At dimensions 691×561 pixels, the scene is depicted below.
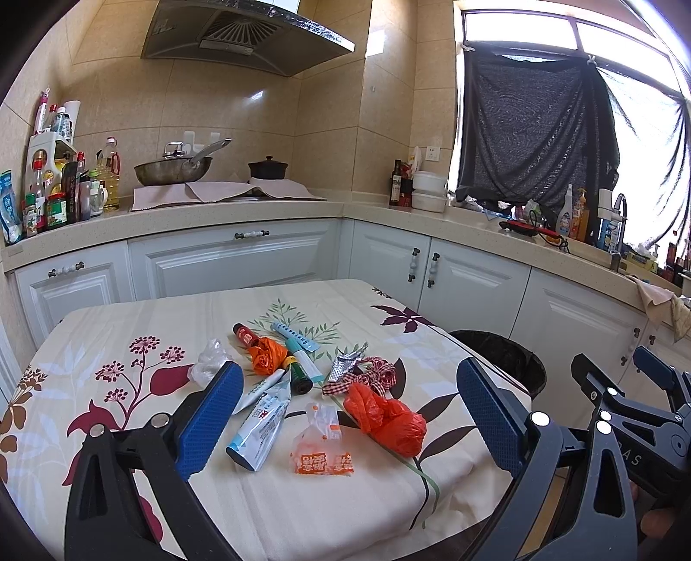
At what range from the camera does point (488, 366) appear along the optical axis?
372 millimetres

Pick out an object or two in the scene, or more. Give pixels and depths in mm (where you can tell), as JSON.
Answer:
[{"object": "red plastic bag", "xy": [386, 415], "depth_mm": 234}, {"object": "floral tablecloth", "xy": [129, 328], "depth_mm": 350}, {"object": "dark small bottle", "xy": [298, 375], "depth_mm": 295}, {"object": "orange wrapper", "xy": [267, 353], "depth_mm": 310}, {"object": "checked ribbon", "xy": [374, 375], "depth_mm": 314}, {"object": "clear crumpled bag", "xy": [209, 355]}]

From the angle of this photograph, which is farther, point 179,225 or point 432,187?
point 432,187

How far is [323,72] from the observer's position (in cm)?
106.9

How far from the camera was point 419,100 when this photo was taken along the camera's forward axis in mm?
1208

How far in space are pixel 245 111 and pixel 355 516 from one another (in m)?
1.525

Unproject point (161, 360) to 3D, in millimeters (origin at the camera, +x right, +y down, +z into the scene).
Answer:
(-268, 101, 300)

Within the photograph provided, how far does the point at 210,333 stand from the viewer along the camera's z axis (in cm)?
38.6

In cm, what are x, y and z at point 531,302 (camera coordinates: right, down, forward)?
(52.9, 3.6, 63.9)

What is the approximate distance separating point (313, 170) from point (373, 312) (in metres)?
1.029

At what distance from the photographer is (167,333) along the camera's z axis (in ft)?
1.190

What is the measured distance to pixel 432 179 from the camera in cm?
115.3

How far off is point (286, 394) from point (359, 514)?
0.146 meters

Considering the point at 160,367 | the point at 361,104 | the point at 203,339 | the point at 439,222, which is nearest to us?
the point at 160,367

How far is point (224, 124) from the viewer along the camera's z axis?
1013 millimetres

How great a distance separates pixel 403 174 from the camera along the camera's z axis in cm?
121.5

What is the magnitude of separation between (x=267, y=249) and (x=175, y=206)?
34.9cm

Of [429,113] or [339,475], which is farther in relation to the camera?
[429,113]
